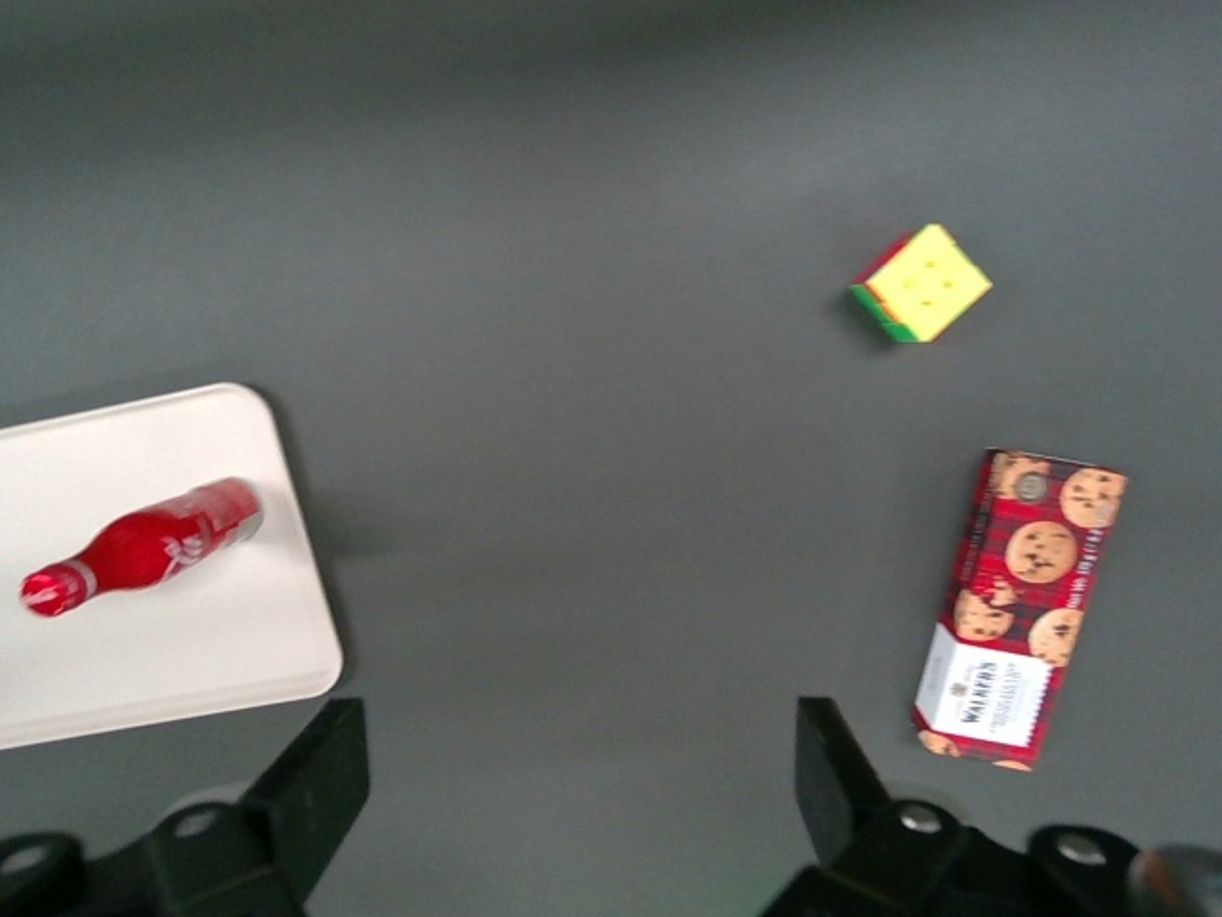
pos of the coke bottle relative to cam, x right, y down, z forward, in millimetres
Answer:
(-312, 58, 471)
